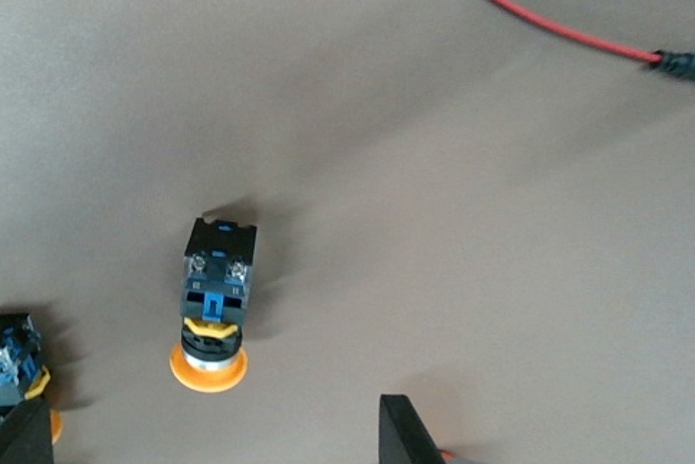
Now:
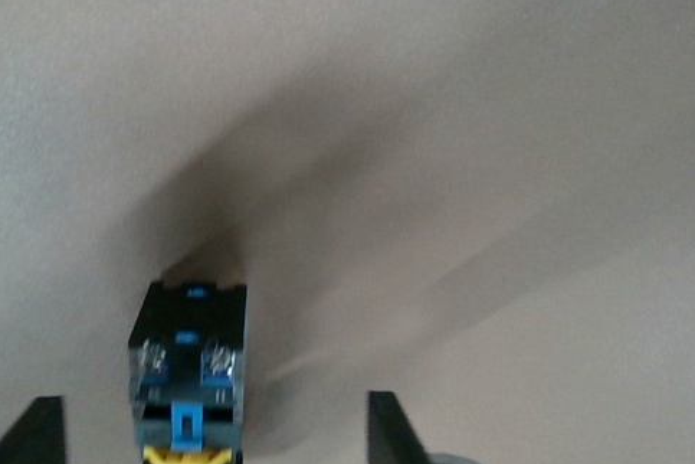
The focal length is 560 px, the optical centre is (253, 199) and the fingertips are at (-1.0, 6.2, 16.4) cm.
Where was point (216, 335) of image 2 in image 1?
[236, 254]
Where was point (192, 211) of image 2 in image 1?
[227, 177]
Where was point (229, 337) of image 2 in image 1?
[244, 257]
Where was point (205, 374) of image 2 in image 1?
[228, 277]
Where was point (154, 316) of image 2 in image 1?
[199, 239]
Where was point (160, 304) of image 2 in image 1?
[202, 232]
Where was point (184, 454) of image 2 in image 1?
[209, 323]
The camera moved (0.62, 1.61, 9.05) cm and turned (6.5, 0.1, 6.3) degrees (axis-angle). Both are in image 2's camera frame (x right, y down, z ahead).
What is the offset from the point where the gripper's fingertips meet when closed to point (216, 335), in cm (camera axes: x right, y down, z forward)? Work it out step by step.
In image 1: (236, 254)
Lens distortion: small
Corrected for the turn = (236, 254) rotated by (-6.5, -0.1, -6.3) degrees = (244, 321)
Parallax in x = 244 - 216 = 28 px
Pixels from centre = 244 - 253 = -9 px
Depth = (focal length · move right - pixels from centre · move ahead) / parallax = (560 · 0.62 - (-9) · 9.05) / 28 = (347.2 - (-81.45)) / 28 = 428.65 / 28 = 15.3 cm
Right of the camera = (x - centre x) · depth / focal length = (216 - 253) · 15.3 / 560 = -1.0 cm
Down from the camera = (y - centre y) · depth / focal length = (335 - 199) · 15.3 / 560 = 3.7 cm
From the fingertips = (right, down, depth) - fingertips = (-1.0, 3.7, 15.3) - (-1.0, 6.2, 16.4) = (0.0, -2.5, -1.1) cm
Between the fingers? no
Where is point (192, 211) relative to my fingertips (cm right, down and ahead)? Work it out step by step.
In image 1: (227, 177)
Lens distortion: small
Corrected for the turn = (227, 177) rotated by (-6.5, -0.1, -6.3) degrees = (227, 244)
Parallax in x = 227 - 192 = 35 px
Pixels from centre = 227 - 253 = -26 px
Depth = (focal length · move right - pixels from centre · move ahead) / parallax = (560 · 0.62 - (-26) · 9.05) / 35 = (347.2 - (-235.3)) / 35 = 582.5 / 35 = 16.6 cm
Right of the camera = (x - centre x) · depth / focal length = (192 - 253) · 16.6 / 560 = -1.8 cm
Down from the camera = (y - centre y) · depth / focal length = (211 - 199) · 16.6 / 560 = 0.4 cm
From the fingertips = (right, down, depth) - fingertips = (-1.8, 0.4, 16.6) - (-1.0, 6.2, 16.4) = (-0.8, -5.8, 0.2) cm
Between the fingers? no
